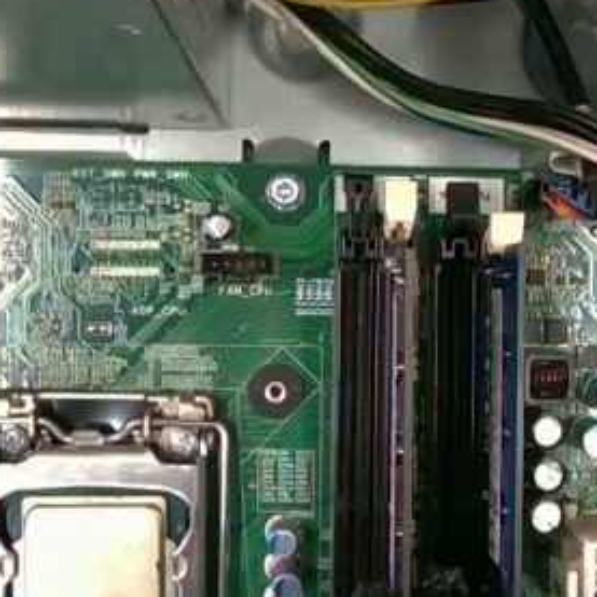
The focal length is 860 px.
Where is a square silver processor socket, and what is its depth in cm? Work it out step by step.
Location: (89, 585)
Edge pixels: (18, 574), (167, 574)
Size in pixels = 167 - 18 = 149 px
Real size ≈ 3.1 cm
Depth = focal length · real size / size in pixels = 860 · 3.1 / 149 = 17.9 cm
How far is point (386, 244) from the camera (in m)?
0.17
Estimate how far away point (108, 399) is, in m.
0.18
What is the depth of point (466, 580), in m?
0.17
